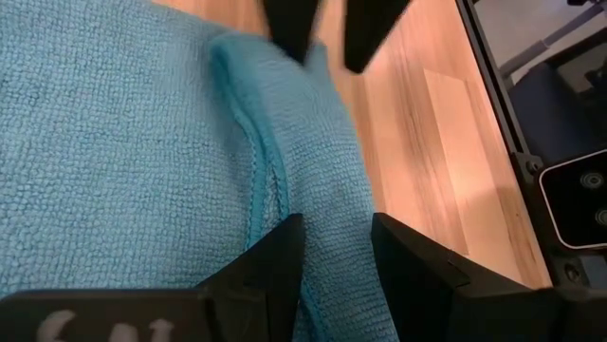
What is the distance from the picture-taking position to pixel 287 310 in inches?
3.03

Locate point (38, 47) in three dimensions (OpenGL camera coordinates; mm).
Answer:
(-83, 39, -94)

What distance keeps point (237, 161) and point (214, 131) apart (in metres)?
0.013

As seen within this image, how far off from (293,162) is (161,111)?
48mm

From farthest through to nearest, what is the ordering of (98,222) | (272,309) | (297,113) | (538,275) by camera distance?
(538,275) > (297,113) > (98,222) > (272,309)

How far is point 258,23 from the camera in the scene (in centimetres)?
14.0

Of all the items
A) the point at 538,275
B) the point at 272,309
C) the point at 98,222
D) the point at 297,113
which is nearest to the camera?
the point at 272,309

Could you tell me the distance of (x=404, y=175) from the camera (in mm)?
140

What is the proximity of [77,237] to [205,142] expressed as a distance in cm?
4.5

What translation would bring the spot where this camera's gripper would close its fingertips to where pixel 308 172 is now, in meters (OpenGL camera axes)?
(-0.009, 0.020, -0.001)

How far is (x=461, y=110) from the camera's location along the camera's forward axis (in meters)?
0.174

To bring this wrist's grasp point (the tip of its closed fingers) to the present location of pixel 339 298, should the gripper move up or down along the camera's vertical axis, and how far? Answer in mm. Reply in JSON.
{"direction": "down", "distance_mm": 20}

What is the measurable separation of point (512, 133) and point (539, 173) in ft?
0.117

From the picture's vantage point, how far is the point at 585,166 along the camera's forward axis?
147 millimetres

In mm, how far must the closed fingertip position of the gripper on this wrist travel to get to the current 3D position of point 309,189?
16

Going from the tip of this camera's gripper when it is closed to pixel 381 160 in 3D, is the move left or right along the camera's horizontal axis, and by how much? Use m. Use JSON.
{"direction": "right", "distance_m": 0.024}

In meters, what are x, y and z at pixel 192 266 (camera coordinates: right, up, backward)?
(-0.034, -0.027, -0.091)

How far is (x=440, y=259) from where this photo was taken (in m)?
0.069

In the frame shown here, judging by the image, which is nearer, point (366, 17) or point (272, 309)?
point (272, 309)

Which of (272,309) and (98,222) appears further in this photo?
(98,222)

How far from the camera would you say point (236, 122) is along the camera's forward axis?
11.4 centimetres

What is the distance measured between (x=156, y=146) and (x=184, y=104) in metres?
0.018

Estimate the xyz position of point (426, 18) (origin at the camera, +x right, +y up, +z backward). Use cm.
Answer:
(7.8, 10.0, -19.7)

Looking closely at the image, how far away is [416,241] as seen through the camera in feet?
0.261

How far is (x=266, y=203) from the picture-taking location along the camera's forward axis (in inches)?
4.14

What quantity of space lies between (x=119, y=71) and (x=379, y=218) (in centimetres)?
9.9

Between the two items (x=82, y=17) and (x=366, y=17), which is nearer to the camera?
(x=82, y=17)
